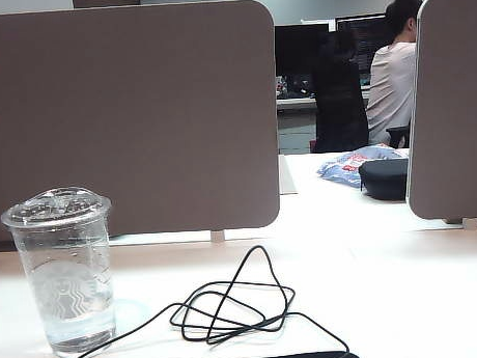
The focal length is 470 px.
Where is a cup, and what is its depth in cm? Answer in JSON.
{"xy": [58, 229], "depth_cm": 41.7}
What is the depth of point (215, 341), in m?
0.479
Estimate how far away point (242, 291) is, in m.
0.586
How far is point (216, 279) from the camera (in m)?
0.623
